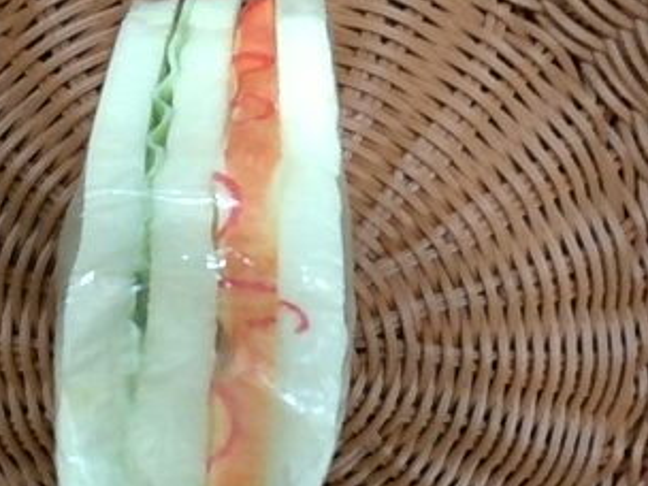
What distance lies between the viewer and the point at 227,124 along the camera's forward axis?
0.16 meters

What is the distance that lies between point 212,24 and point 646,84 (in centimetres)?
10.8

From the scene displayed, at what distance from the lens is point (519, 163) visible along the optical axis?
0.22 meters

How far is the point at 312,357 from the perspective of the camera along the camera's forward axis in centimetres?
14.0

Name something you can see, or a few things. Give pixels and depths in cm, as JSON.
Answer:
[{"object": "sandwich", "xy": [199, 359], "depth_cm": 13.7}]

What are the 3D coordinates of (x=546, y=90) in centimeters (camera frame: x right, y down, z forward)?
(5.7, -3.9, 22.0)

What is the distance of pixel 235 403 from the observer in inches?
5.32

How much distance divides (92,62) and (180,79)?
56 millimetres

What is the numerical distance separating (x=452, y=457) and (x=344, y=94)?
4.15 inches

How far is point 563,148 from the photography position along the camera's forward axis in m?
0.22

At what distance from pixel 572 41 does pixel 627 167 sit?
3.8 cm

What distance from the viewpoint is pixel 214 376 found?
0.14 metres

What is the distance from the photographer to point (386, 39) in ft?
0.71

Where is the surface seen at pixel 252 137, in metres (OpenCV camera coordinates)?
(-0.014, -0.020, 0.156)

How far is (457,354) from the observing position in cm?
23.0

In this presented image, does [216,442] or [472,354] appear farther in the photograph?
[472,354]

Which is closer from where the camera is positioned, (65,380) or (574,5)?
(65,380)

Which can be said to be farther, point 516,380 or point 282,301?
point 516,380
